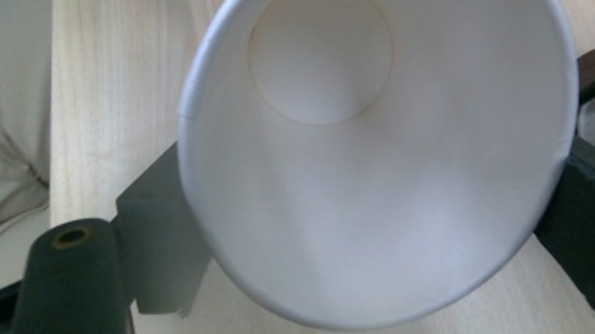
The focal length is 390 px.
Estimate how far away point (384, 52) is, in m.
0.150
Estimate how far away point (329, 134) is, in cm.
15.6
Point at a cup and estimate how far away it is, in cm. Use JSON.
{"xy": [379, 121], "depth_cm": 15.1}
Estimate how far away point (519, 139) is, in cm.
8.8
